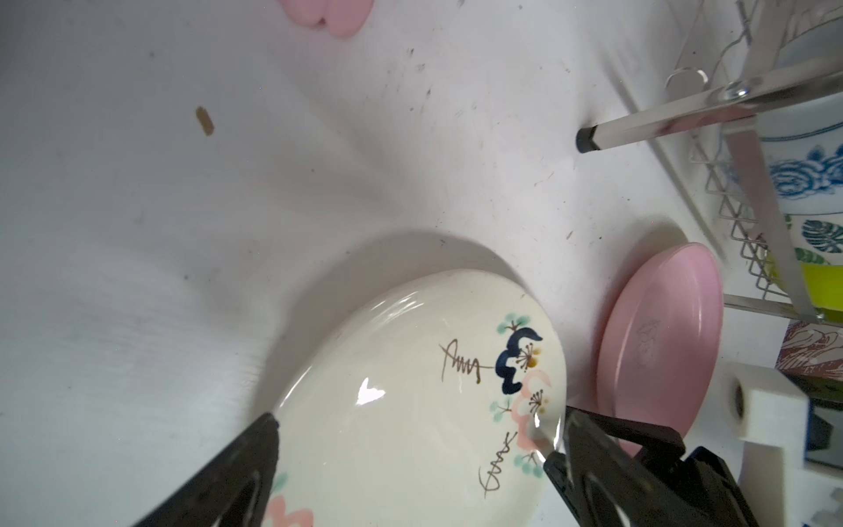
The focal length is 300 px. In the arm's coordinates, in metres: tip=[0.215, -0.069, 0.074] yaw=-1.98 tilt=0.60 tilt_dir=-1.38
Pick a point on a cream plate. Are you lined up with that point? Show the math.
Cream plate: pixel (417, 399)
Where the gripper would land, going straight down: (357, 352)
Error right in the image ≈ 0.034 m
Error up in the image ≈ -0.035 m
Image right, in the arm's axes = (cos(yaw), sin(yaw)) = (cos(-1.98), sin(-1.98)) = (-0.398, -0.917)
Image up, in the arm's axes = (-sin(yaw), cos(yaw)) = (0.917, -0.398)
Move = error right × image right + error up × image up = 0.034 × (-0.398, -0.917) + (-0.035) × (0.917, -0.398) = (-0.046, -0.017) m
Goal = tip + move = (0.215, -0.069) + (-0.046, -0.017) = (0.169, -0.086) m
Length of the move = √((-0.046)² + (-0.017)²) = 0.049 m
Lined up (within 0.02 m)? 0.049 ≥ 0.02, so no
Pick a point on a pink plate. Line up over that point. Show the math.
Pink plate: pixel (660, 346)
Where the gripper would land, going straight down: (357, 352)
Error right in the image ≈ 0.323 m
Error up in the image ≈ -0.068 m, ignoring height (the point only appears above the landing spot because of the viewpoint)
Image right, in the arm's axes = (cos(yaw), sin(yaw)) = (cos(-1.98), sin(-1.98)) = (-0.398, -0.917)
Image up, in the arm's axes = (-sin(yaw), cos(yaw)) = (0.917, -0.398)
Move = error right × image right + error up × image up = 0.323 × (-0.398, -0.917) + (-0.068) × (0.917, -0.398) = (-0.191, -0.269) m
Goal = tip + move = (0.215, -0.069) + (-0.191, -0.269) = (0.024, -0.338) m
Length of the move = √((-0.191)² + (-0.269)²) = 0.330 m
Lined up before the move (within 0.02 m)? 0.330 ≥ 0.02, so no
